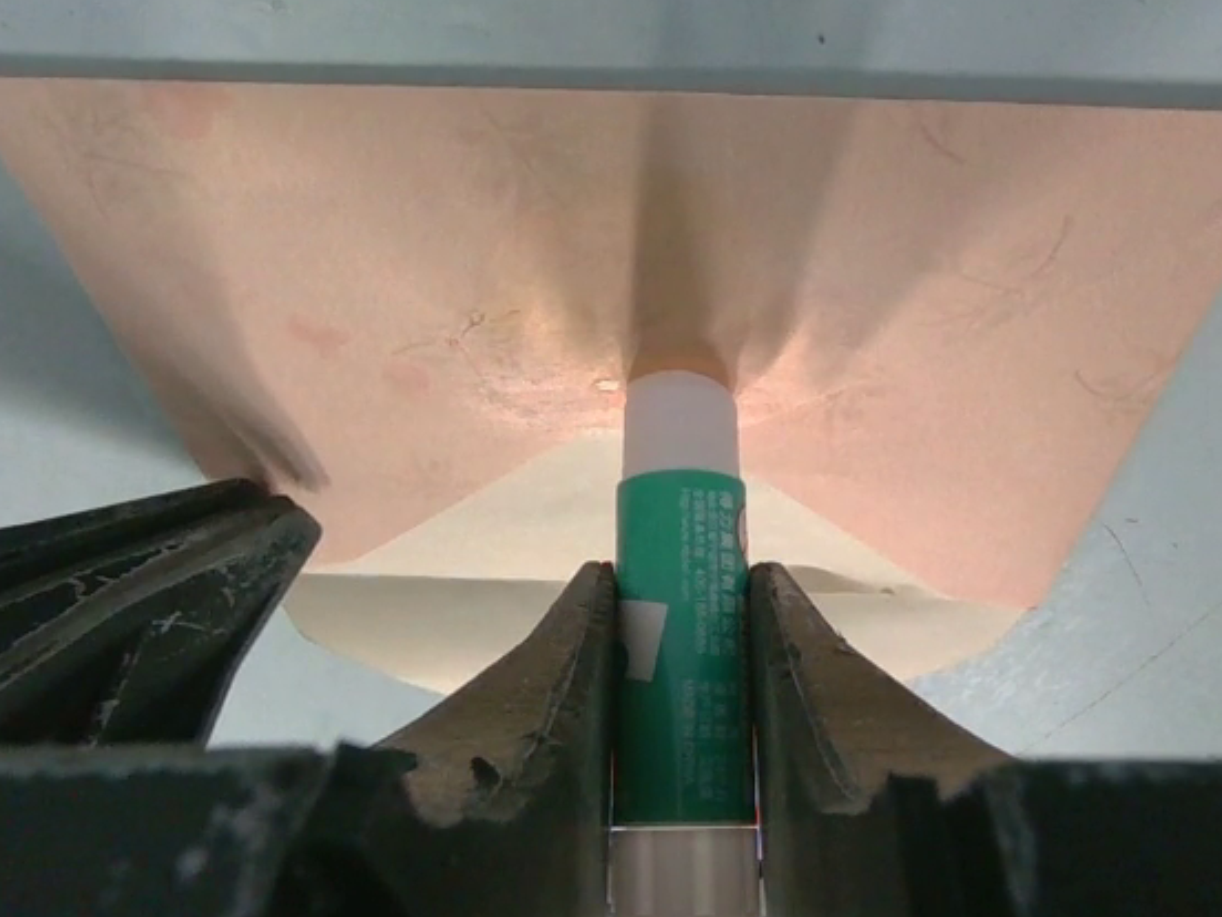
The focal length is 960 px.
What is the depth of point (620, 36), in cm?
10.5
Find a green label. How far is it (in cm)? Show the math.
Location: (682, 747)
Opposite edges: (684, 472), (684, 822)
Size in pixels = 822 − 472 = 350 px
Physical size ≈ 4.8 cm
Distance from the camera = focal length × physical size / size in pixels = 960 × 4.8 / 350 = 13.2 cm
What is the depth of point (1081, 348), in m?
0.139
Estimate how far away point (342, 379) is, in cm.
15.0
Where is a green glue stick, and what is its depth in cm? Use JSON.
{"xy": [682, 842], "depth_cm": 11.7}
